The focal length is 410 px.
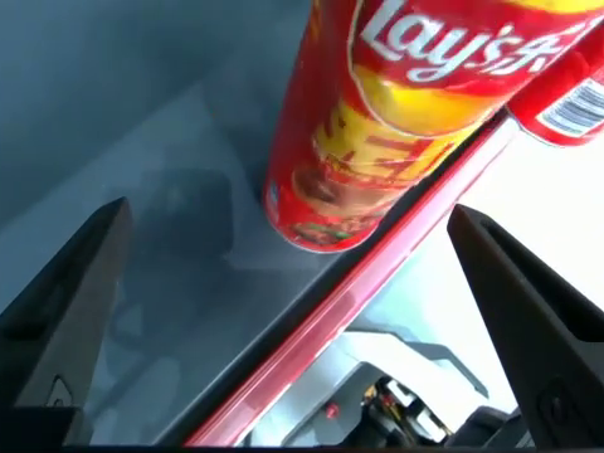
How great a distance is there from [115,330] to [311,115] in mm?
155

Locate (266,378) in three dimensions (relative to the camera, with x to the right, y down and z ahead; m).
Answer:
(-0.019, 0.078, 0.212)

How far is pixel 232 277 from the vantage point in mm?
223

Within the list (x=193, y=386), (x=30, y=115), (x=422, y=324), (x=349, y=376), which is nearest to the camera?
(x=193, y=386)

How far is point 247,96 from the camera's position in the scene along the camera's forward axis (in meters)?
0.262

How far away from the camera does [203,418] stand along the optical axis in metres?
0.198

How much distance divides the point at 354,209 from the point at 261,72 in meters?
0.153

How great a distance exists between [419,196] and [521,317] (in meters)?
0.158

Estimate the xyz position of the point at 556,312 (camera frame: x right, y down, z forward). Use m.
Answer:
(0.055, 0.019, 0.097)

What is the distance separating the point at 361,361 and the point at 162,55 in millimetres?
884

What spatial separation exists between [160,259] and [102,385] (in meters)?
0.069

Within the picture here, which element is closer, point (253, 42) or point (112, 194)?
point (112, 194)

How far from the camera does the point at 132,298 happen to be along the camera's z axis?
0.213 meters

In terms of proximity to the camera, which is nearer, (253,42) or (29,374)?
(29,374)

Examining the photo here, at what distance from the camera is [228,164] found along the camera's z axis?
245 mm

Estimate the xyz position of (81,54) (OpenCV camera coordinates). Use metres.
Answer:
(-0.142, -0.111, 0.258)

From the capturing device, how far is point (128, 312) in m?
0.210

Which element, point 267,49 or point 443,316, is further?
point 443,316

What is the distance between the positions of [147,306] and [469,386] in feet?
3.401

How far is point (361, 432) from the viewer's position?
3.213ft

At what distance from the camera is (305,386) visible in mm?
962

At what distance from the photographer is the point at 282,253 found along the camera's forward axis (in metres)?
0.230

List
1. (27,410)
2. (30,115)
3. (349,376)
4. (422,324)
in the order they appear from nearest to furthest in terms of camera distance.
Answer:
(27,410) → (30,115) → (349,376) → (422,324)
